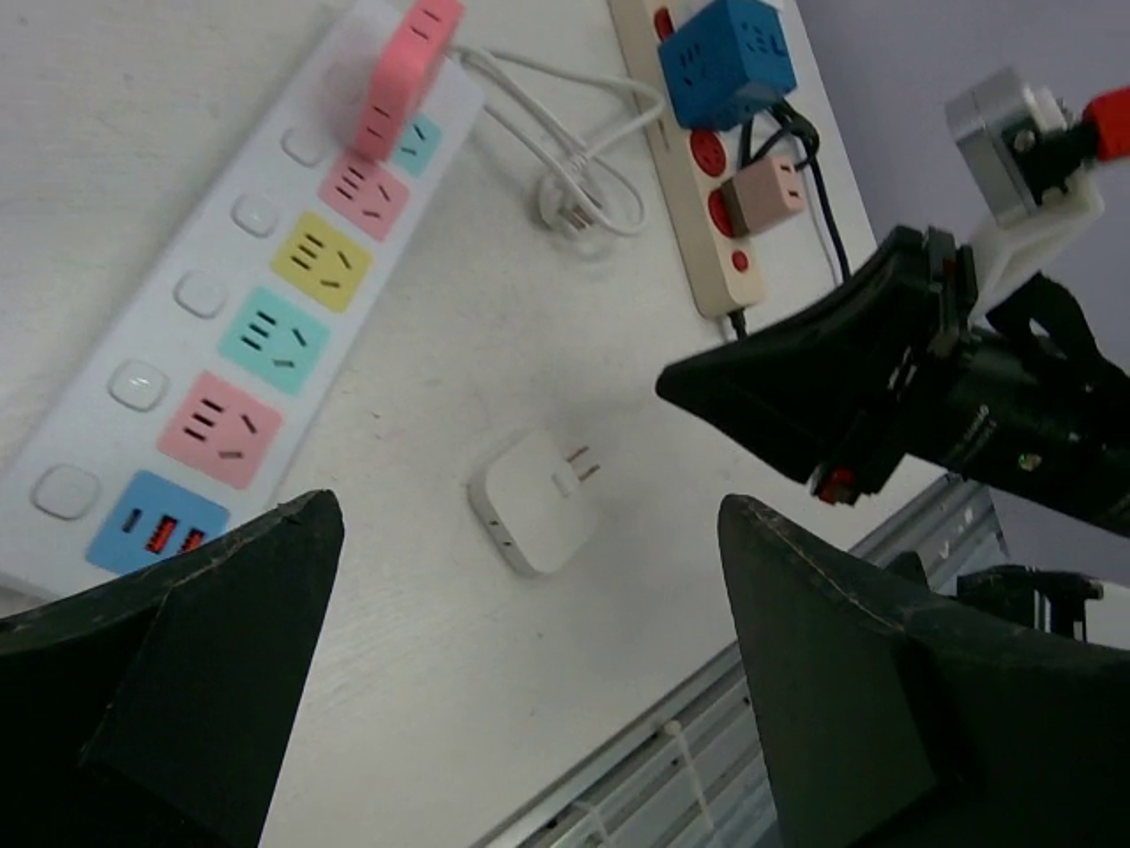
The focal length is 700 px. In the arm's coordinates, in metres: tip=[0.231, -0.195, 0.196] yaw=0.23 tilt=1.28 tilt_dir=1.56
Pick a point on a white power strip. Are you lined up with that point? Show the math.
White power strip: pixel (170, 440)
Going straight down, the gripper lands at: (266, 575)
Offset right in the image ≈ -0.048 m
Offset up in the image ≈ 0.040 m
Image right, in the arm's axes = (cos(yaw), sin(yaw)) = (cos(0.23), sin(0.23)) = (0.974, 0.228)
Image up, in the arm's axes = (-sin(yaw), cos(yaw)) = (-0.228, 0.974)
Move = offset right * image right + offset up * image up = -0.048 * (0.974, 0.228) + 0.040 * (-0.228, 0.974) = (-0.056, 0.028) m
New position = tip + move = (0.231, -0.195) + (-0.056, 0.028) = (0.175, -0.167) m
Distance to move = sqrt((-0.056)^2 + 0.028^2) = 0.063 m
Lined up (within 0.02 m)? 0.063 >= 0.02, so no
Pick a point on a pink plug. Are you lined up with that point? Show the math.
Pink plug: pixel (410, 62)
Going straight down, the gripper lands at: (266, 575)
Offset right in the image ≈ 0.001 m
Offset up in the image ≈ 0.187 m
Image right, in the arm's axes = (cos(yaw), sin(yaw)) = (cos(0.23), sin(0.23)) = (0.974, 0.228)
Image up, in the arm's axes = (-sin(yaw), cos(yaw)) = (-0.228, 0.974)
Move = offset right * image right + offset up * image up = 0.001 * (0.974, 0.228) + 0.187 * (-0.228, 0.974) = (-0.042, 0.182) m
New position = tip + move = (0.231, -0.195) + (-0.042, 0.182) = (0.189, -0.013) m
Distance to move = sqrt((-0.042)^2 + 0.182^2) = 0.187 m
Lined up (within 0.02 m)? 0.187 >= 0.02, so no
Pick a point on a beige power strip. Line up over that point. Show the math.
Beige power strip: pixel (693, 159)
Going straight down, the gripper lands at: (266, 575)
Offset right in the image ≈ 0.233 m
Offset up in the image ≈ 0.292 m
Image right, in the arm's axes = (cos(yaw), sin(yaw)) = (cos(0.23), sin(0.23)) = (0.974, 0.228)
Image up, in the arm's axes = (-sin(yaw), cos(yaw)) = (-0.228, 0.974)
Move = offset right * image right + offset up * image up = 0.233 * (0.974, 0.228) + 0.292 * (-0.228, 0.974) = (0.160, 0.338) m
New position = tip + move = (0.231, -0.195) + (0.160, 0.338) = (0.391, 0.143) m
Distance to move = sqrt(0.160^2 + 0.338^2) = 0.374 m
Already lined up (within 0.02 m)? 0.374 >= 0.02, so no
